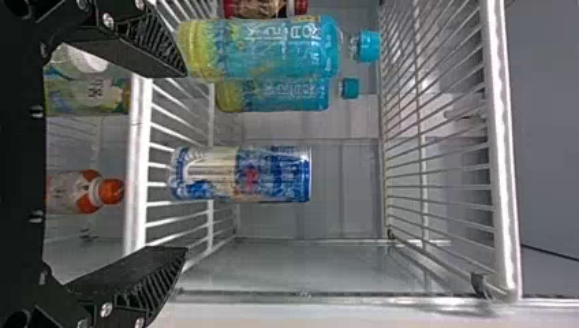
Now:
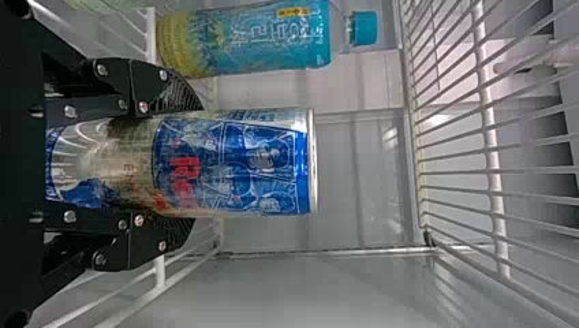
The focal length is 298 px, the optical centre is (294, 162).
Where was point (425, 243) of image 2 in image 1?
[388, 237]
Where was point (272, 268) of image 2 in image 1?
[278, 247]
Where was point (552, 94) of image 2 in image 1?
[482, 135]
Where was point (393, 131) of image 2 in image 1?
[371, 154]
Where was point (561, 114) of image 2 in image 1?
[487, 149]
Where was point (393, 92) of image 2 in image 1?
[371, 126]
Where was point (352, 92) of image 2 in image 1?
[342, 124]
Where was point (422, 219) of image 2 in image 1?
[387, 219]
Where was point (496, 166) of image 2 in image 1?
[425, 183]
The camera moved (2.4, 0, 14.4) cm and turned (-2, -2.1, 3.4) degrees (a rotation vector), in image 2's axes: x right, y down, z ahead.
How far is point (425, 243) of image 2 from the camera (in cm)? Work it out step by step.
Match in image 1: (388, 237)
Lens distortion: small
Without the rotation = (388, 237) rotated by (2, 2.1, -3.4) degrees = (403, 221)
Disparity in x = 403 - 425 = -22 px
Pixels from centre = 403 - 294 = 109 px
Depth = (focal length × move right - pixels from centre × move ahead) / disparity = (298 × 2.4 - 109 × 14.4) / (-22) = (715.2 - 1569.6) / (-22) = -854.4 / (-22) = 38.8 cm
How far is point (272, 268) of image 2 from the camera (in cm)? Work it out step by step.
Match in image 1: (278, 247)
Lens distortion: small
Without the rotation = (278, 247) rotated by (2, 2.1, -3.4) degrees = (294, 236)
Disparity in y = 236 - 268 = -32 px
Pixels from centre = 236 - 162 = 74 px
Depth = (focal length × move down - pixels from centre × move ahead) / disparity = (298 × 0 - 74 × 14.4) / (-32) = (0 - 1065.6) / (-32) = -1065.6 / (-32) = 33.3 cm
